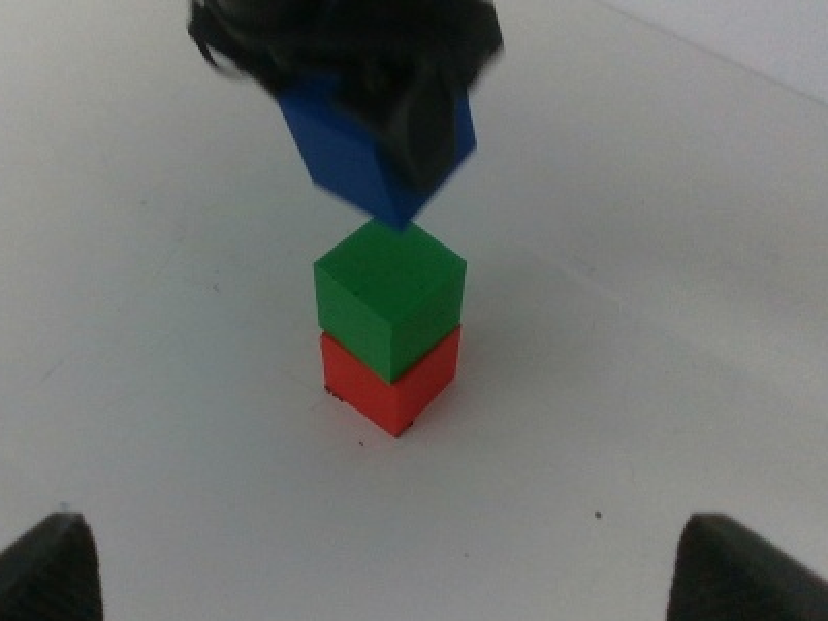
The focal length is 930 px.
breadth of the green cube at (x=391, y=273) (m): 0.067
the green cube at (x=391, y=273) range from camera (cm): 40.0
